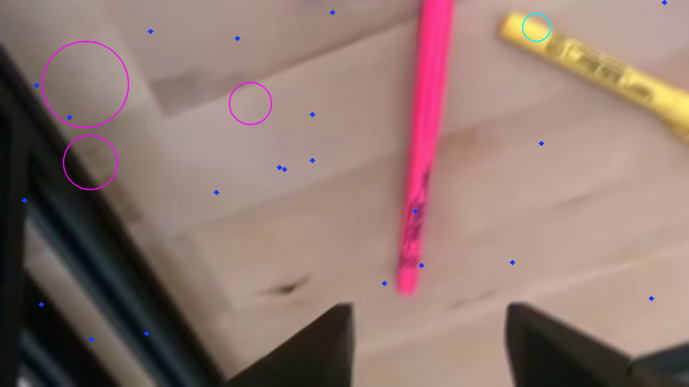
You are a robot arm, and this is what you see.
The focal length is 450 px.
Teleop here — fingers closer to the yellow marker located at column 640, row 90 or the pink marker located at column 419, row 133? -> pink marker
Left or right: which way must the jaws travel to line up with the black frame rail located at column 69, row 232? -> left
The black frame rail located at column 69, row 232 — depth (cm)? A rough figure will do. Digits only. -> 19
